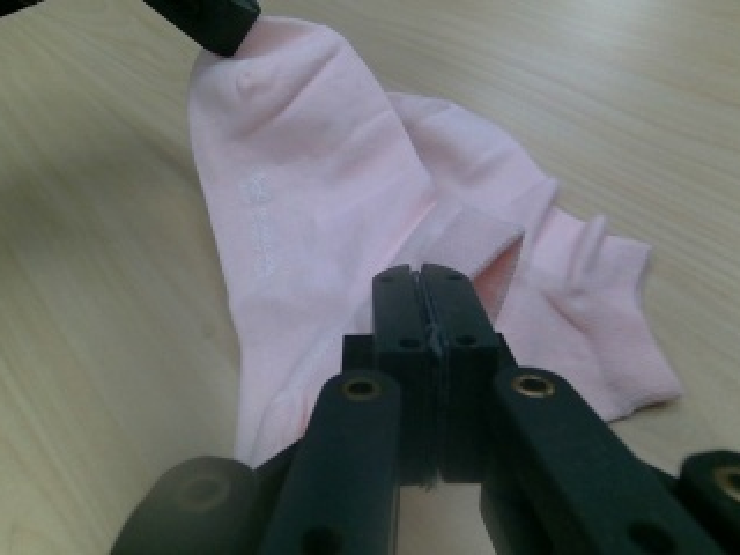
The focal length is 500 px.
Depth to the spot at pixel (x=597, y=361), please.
It's roughly 16.6 centimeters from the lens.
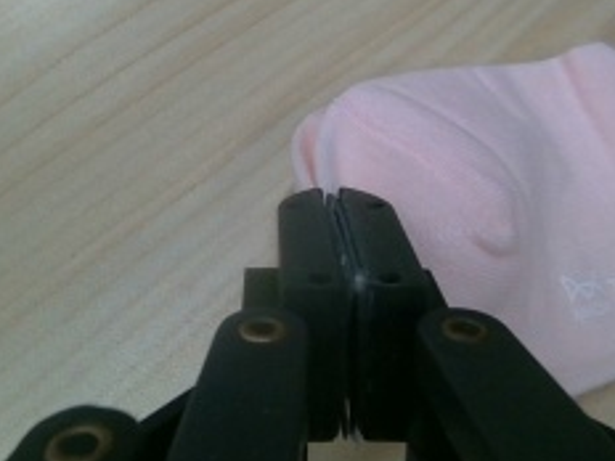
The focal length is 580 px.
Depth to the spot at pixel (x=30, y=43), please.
It's roughly 15.3 centimeters from the lens.
